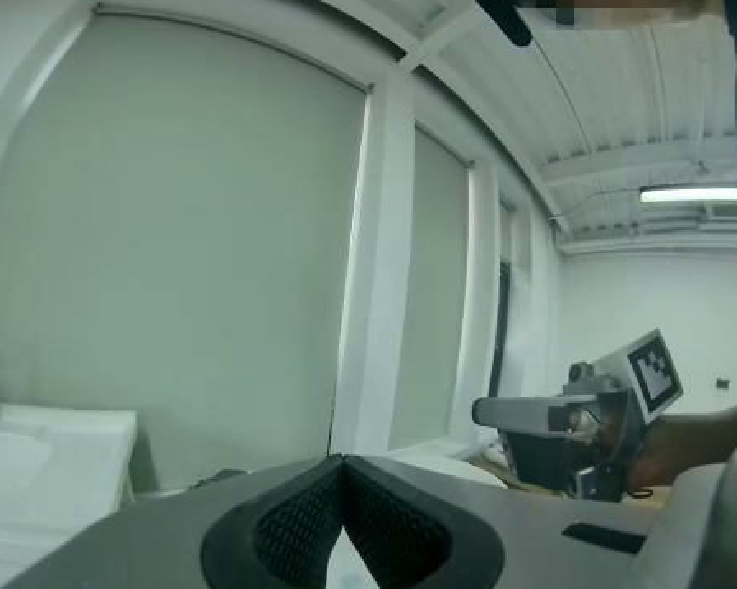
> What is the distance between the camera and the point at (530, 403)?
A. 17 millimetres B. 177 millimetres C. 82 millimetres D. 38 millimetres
B.
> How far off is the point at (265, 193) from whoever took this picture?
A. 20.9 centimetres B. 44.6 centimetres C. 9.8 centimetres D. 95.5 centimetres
D.
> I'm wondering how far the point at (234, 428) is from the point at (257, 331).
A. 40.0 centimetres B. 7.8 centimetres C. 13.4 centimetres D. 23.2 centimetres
A.
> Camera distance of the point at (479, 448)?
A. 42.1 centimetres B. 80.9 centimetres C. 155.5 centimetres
C.
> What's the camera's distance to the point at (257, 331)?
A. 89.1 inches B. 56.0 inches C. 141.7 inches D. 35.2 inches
D.
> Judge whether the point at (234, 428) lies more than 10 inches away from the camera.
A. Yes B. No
A.
